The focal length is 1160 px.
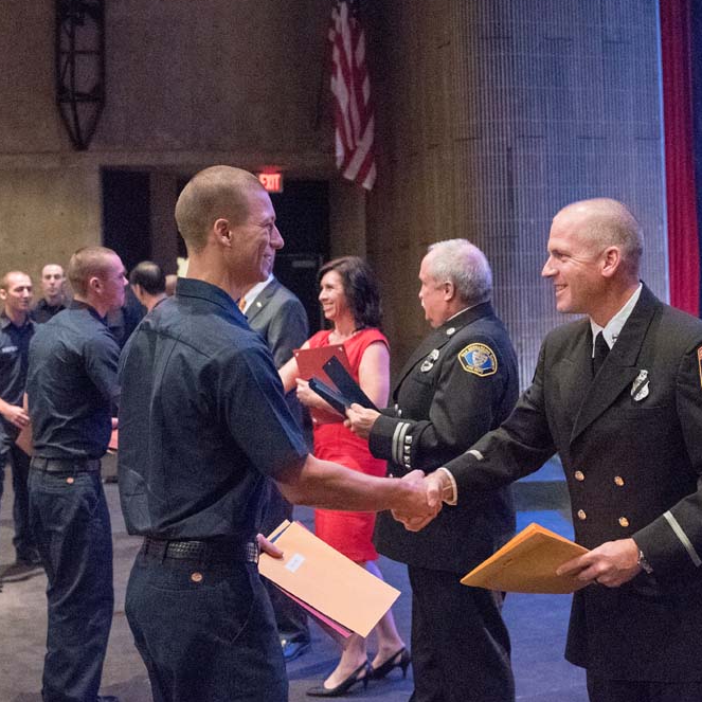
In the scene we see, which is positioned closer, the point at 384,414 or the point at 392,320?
the point at 384,414

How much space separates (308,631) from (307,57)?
730 cm

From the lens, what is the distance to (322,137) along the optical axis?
444 inches

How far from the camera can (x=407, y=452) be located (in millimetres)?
3444

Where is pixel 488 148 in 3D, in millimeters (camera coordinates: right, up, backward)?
(1039, 1526, -8744)

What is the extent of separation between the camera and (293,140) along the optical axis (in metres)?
11.2

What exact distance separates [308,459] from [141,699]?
2.57 metres

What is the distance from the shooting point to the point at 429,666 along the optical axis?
12.0ft

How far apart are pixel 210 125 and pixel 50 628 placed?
762cm

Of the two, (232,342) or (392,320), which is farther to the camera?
(392,320)

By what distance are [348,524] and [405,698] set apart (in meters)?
0.69

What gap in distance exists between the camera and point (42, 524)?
4097 mm

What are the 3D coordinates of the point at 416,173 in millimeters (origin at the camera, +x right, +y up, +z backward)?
(549, 1489, -9697)

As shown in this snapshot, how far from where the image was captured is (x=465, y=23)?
8703mm

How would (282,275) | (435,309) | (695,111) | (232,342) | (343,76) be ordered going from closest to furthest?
(232,342), (435,309), (695,111), (343,76), (282,275)

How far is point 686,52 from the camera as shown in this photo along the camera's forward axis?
25.3ft

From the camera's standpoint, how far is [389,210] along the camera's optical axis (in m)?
10.6

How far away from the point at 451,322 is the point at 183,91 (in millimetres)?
7921

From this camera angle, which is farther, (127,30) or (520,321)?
(127,30)

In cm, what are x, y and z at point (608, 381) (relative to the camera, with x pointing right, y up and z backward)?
(56, -7, -253)

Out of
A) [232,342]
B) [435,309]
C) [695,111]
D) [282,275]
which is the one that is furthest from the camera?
[282,275]

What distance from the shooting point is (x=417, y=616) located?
12.0 feet

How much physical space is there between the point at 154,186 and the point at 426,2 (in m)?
3.85
